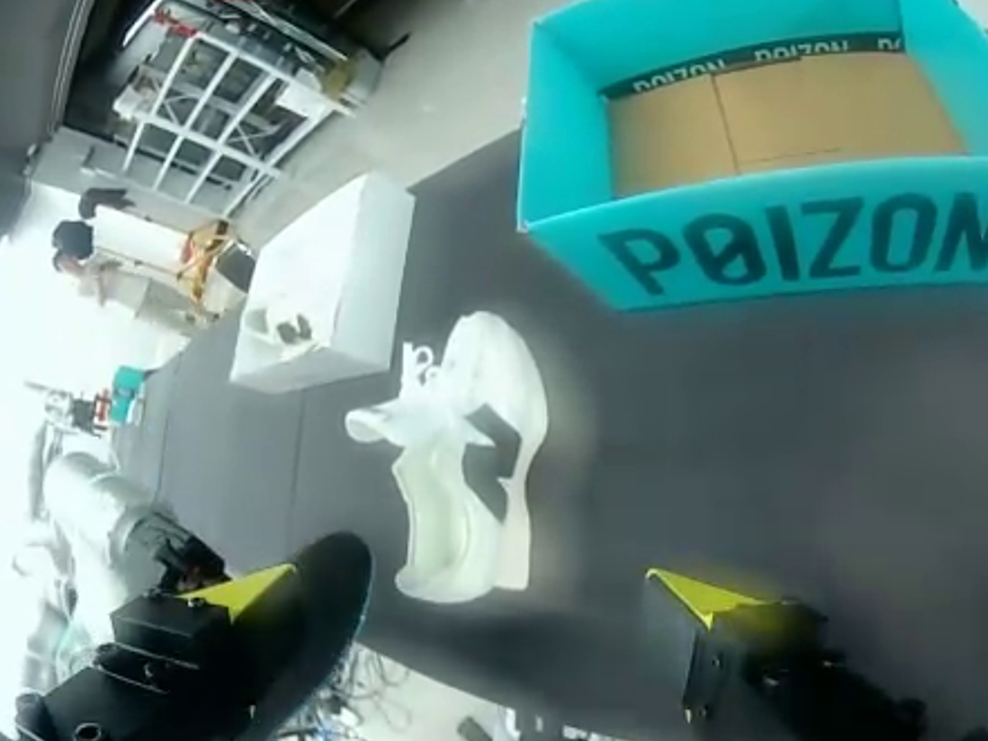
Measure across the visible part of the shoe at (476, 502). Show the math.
Real span ≈ 24.1 cm
Edge pixels: (426, 348), (505, 588)
Span in pixels = sqrt((505 - 426)^2 + (588 - 348)^2) = 253 px
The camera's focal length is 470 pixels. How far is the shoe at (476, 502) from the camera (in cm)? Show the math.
Depth = focal length * real span / span in pixels = 470 * 24.1 / 253 = 44.8 cm
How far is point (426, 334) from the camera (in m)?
0.606
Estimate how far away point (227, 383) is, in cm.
110.6
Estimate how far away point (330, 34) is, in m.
2.586
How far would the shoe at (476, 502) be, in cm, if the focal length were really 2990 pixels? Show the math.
Depth = focal length * real span / span in pixels = 2990 * 24.1 / 253 = 284.8 cm
